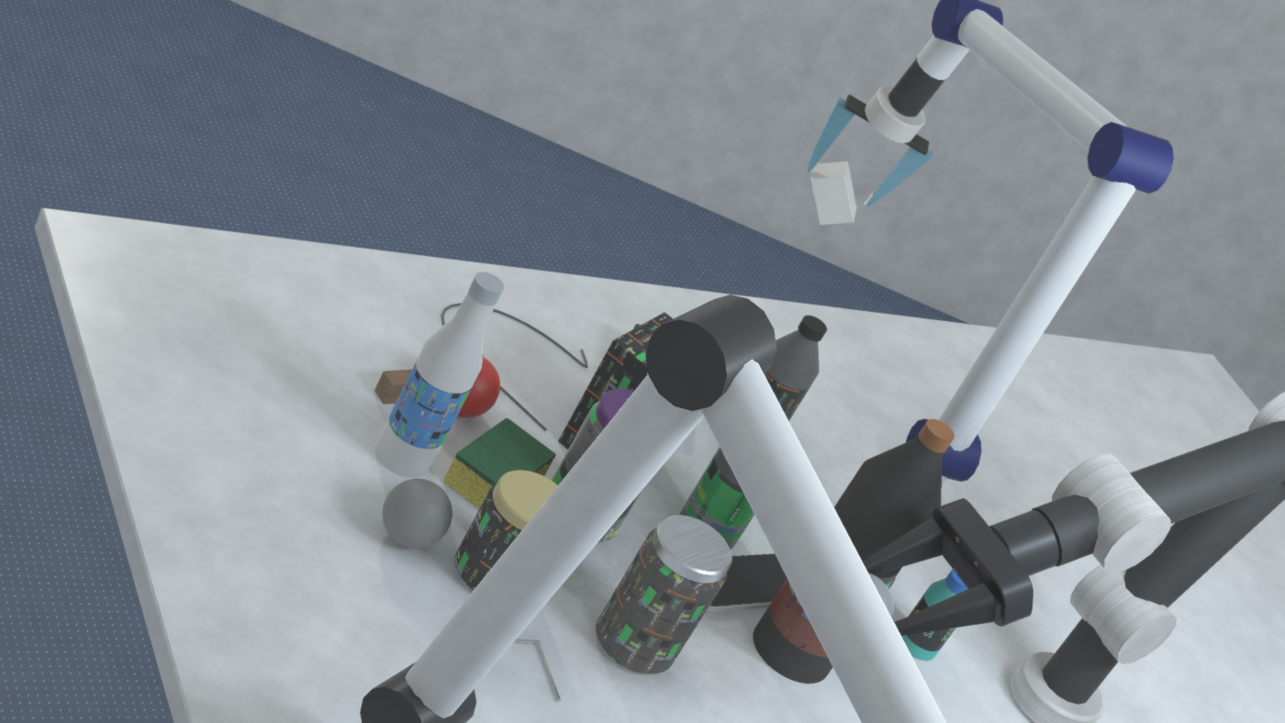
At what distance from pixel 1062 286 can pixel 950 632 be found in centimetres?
40.3

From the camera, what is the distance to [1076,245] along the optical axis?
2044 mm

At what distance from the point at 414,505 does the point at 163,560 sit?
242mm

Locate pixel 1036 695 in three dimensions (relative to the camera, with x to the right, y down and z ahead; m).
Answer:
(0.416, 0.353, 2.233)

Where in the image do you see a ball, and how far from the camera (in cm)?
(417,513), 198.6 cm

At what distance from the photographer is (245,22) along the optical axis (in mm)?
4570

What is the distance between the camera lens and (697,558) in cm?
196.9

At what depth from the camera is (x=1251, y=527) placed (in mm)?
2147

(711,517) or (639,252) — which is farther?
(639,252)

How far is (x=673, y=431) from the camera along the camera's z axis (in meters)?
1.49

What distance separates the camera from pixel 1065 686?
2.23 metres

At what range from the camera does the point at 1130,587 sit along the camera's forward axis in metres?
2.18

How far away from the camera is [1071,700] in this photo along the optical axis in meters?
2.24

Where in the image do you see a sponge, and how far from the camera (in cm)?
(496,460), 212.5 cm

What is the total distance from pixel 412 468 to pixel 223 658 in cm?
35.2

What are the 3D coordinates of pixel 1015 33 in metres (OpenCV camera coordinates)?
(0.801, -0.704, 4.540)

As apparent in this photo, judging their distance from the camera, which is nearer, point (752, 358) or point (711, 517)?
point (752, 358)

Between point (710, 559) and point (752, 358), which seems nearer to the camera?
point (752, 358)

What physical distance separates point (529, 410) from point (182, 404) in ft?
1.32
